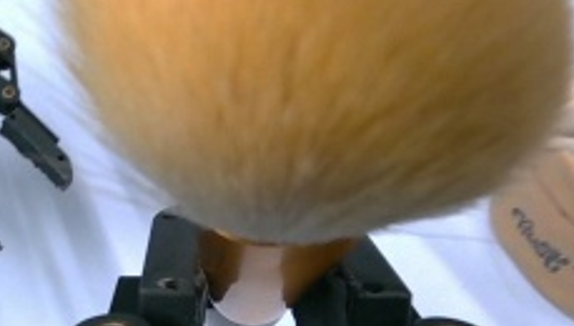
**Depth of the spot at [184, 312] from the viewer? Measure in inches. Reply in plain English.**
Seen from the camera, the spot at [184, 312] lies at a depth of 2.8 in.

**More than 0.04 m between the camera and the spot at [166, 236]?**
yes

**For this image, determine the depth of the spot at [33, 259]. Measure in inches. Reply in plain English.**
From where the picture was taken, the spot at [33, 259] is about 11.9 in away.

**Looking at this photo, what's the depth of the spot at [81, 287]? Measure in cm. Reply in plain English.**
The spot at [81, 287] is at a depth of 29.0 cm.

